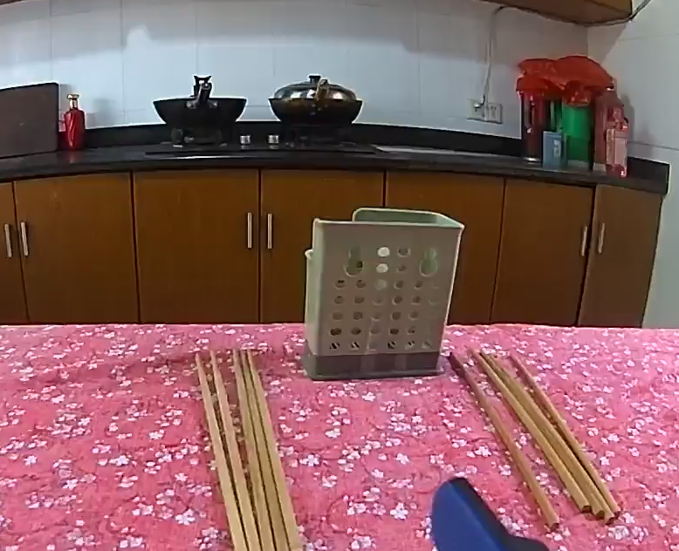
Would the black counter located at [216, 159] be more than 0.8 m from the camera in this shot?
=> Yes
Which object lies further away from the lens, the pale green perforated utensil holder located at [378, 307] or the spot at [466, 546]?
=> The pale green perforated utensil holder located at [378, 307]
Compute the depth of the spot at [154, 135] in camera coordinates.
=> 1.98 m
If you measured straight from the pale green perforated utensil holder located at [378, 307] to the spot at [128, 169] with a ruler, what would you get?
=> 1.24 m
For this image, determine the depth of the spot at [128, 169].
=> 1.47 m
